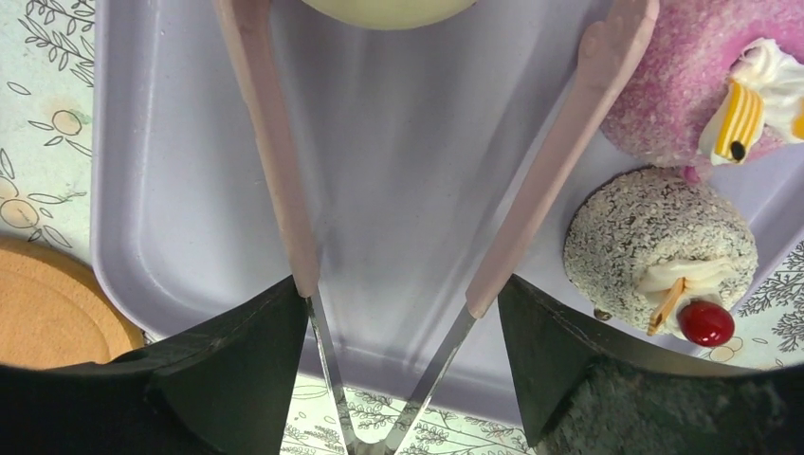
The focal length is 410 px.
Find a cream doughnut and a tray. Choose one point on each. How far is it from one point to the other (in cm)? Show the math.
Cream doughnut: at (657, 232), depth ≈ 11.7 cm
Tray: at (423, 104), depth ≈ 12.6 cm
Gap in the image plane ≈ 7.8 cm
Depth gap = 12.6 − 11.7 = 0.9 cm
Total distance = √(gap in the image plane² + depth gap²) = √(7.8² + 0.9²) = 7.9 cm
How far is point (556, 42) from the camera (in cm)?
11.8
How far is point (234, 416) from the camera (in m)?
0.09
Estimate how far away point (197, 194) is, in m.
0.14
